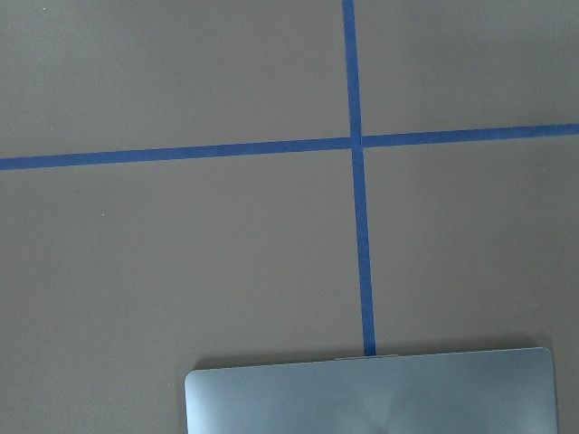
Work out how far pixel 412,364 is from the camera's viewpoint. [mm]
about 346 millimetres
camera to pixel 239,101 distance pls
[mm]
about 361 millimetres
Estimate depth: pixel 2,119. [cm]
about 36.3 centimetres
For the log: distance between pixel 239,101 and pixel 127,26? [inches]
about 4.6 inches
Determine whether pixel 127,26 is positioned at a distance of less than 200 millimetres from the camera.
no
